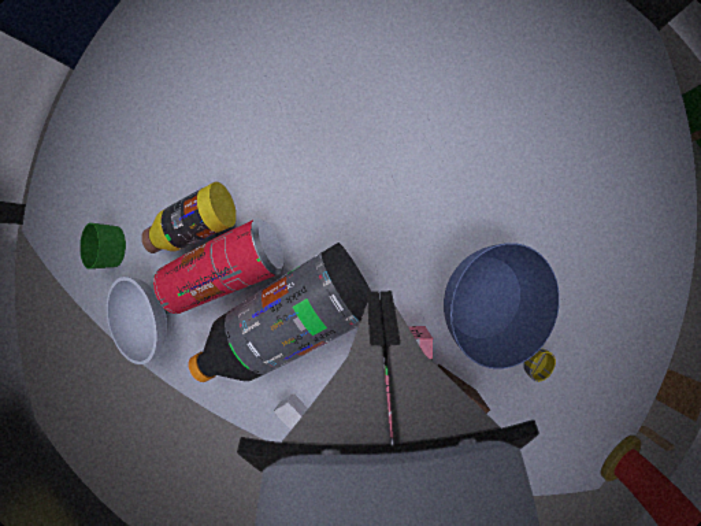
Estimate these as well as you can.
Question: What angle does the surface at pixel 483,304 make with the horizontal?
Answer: 0 degrees

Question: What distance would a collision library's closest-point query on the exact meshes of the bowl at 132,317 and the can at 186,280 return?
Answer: 2 cm

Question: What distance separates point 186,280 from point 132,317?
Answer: 16 cm

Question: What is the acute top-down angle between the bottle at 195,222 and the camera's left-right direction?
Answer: 17 degrees

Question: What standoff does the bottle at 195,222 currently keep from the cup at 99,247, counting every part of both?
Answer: 8 cm

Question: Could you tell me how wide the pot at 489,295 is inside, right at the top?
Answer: 10 cm

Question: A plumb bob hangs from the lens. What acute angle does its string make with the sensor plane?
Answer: 84 degrees

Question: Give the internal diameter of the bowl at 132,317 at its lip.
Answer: 10 cm

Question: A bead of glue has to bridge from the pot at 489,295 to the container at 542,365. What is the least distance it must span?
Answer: 4 cm

